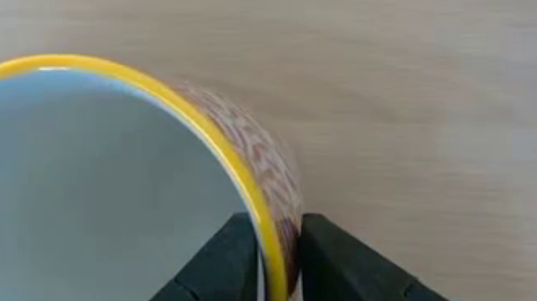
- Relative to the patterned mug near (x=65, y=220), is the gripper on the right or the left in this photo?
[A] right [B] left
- A
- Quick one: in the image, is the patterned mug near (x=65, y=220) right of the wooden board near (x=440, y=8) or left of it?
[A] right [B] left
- B
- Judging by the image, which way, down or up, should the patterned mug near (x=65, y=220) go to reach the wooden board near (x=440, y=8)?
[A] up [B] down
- A
